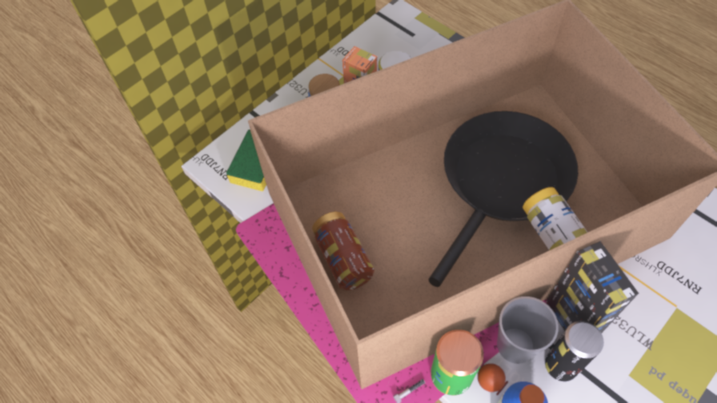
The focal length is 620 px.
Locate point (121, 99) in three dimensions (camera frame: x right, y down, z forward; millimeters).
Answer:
(-947, -407, 2477)

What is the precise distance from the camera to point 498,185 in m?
1.144

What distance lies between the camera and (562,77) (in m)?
1.191

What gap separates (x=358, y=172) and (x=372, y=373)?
0.401 m

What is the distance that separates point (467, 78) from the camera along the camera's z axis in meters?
1.138

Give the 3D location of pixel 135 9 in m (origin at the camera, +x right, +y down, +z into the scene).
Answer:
(-0.359, -0.308, 0.999)

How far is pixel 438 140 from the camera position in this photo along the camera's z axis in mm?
1206

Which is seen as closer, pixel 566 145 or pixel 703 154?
pixel 703 154

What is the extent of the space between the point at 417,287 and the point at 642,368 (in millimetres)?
374

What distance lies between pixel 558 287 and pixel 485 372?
17.5 cm

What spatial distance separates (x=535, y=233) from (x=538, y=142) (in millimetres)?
193

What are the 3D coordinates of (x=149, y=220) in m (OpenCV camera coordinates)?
(-0.737, 0.066, 2.187)

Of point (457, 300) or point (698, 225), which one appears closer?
point (457, 300)

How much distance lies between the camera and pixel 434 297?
3.412 ft

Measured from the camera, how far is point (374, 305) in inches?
40.80

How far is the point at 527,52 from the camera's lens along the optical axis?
1156 mm

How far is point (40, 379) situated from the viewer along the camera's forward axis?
190.8 cm

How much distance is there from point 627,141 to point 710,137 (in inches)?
58.28

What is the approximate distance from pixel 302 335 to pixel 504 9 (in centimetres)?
165.0

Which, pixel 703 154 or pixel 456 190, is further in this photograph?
pixel 456 190

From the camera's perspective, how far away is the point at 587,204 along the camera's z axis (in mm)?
1123

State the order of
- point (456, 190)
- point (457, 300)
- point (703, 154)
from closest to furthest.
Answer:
point (457, 300), point (703, 154), point (456, 190)

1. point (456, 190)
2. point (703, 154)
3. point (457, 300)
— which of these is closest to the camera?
point (457, 300)
